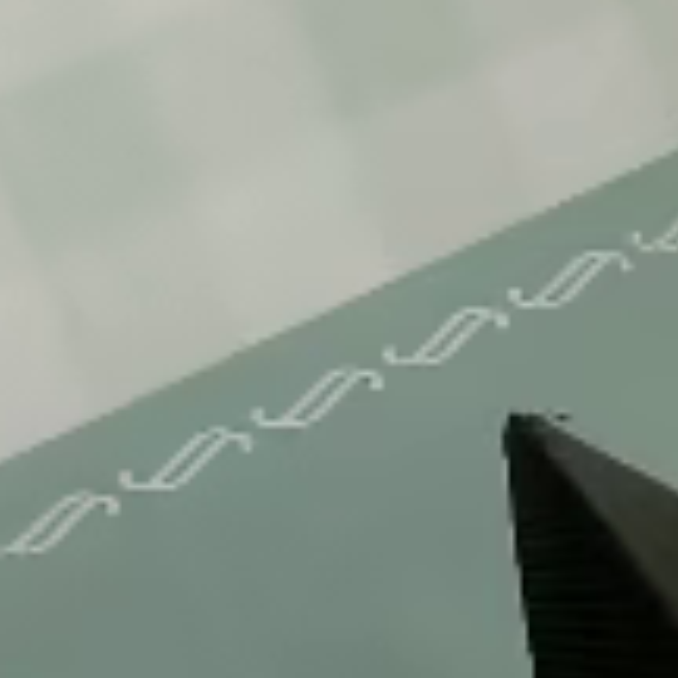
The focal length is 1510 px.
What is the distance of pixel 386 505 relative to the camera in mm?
371

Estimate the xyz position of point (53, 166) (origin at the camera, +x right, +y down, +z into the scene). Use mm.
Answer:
(-65, -39, 337)

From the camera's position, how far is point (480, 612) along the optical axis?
0.381 m

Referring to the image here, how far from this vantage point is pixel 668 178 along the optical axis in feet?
1.250

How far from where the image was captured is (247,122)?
13.71 inches

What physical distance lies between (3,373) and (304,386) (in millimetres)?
71

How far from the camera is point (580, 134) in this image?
0.372 meters

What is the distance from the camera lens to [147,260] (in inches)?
13.63

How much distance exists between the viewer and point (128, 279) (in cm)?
34.6

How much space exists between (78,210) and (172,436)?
5.7 cm

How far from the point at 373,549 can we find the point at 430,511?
0.017 metres

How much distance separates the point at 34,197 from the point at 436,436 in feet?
0.372

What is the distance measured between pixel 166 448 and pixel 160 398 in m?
0.012

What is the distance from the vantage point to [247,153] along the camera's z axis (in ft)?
1.146

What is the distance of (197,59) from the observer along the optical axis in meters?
0.343

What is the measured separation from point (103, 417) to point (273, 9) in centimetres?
10.3

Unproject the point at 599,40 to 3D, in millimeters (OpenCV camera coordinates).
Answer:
(64, -73, 370)

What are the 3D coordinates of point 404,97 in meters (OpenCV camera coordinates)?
(0.016, -0.058, 0.358)
